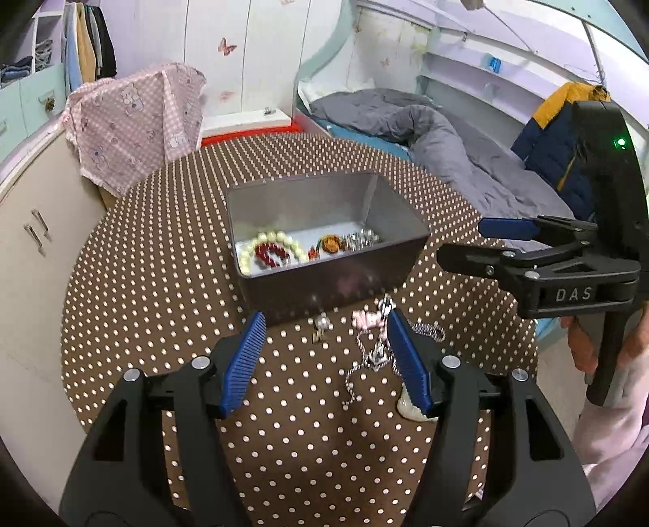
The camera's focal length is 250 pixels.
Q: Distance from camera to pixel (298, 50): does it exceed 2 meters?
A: no
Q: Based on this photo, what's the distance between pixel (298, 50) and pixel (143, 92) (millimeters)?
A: around 1136 millimeters
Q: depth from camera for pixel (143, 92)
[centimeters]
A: around 59.7 centimeters
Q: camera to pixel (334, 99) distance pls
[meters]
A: around 1.354 meters
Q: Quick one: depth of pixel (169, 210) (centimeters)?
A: around 26.0 centimeters
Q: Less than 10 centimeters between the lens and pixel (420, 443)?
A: no
